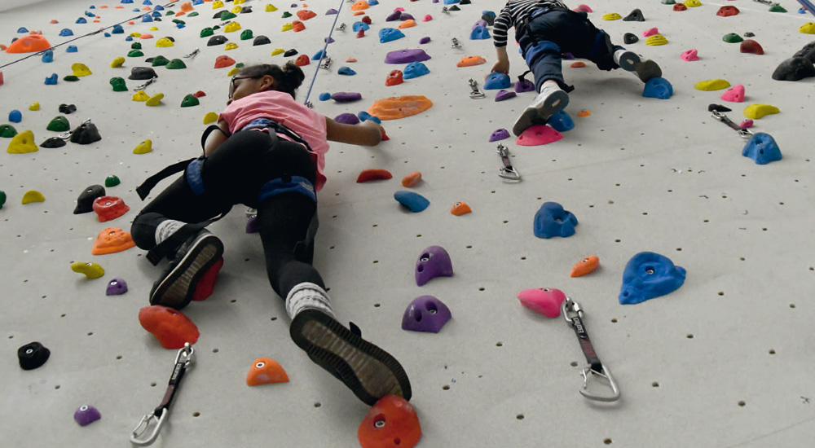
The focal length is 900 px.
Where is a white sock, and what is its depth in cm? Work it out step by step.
Position in the image: (308, 300)
Opposite edges: (286, 299), (330, 300)
Apparent size = √((330 − 286)² + (300 − 299)²) = 44 px
Real size ≈ 8.6 cm
Distance from the camera = focal length × real size / apparent size = 900 × 8.6 / 44 = 175.9 cm
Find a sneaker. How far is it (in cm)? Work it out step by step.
Position in the image: (350, 357)
Opposite edges: (294, 319), (410, 397)
Apparent size = √((410 − 294)² + (397 − 319)²) = 140 px
Real size ≈ 25.1 cm
Distance from the camera = focal length × real size / apparent size = 900 × 25.1 / 140 = 161.4 cm
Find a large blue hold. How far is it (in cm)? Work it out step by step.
Position in the image: (649, 278)
Opposite edges: (620, 288), (681, 267)
Apparent size = √((681 − 620)² + (288 − 267)²) = 65 px
Real size ≈ 13.6 cm
Distance from the camera = focal length × real size / apparent size = 900 × 13.6 / 65 = 188.3 cm
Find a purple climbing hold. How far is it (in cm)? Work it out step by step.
Position in the image: (425, 315)
Opposite edges: (402, 319), (449, 310)
Apparent size = √((449 − 402)² + (319 − 310)²) = 48 px
Real size ≈ 9.9 cm
Distance from the camera = focal length × real size / apparent size = 900 × 9.9 / 48 = 185.6 cm
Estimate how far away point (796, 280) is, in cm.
185.1
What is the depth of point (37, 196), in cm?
256.5
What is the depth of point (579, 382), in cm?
167.3
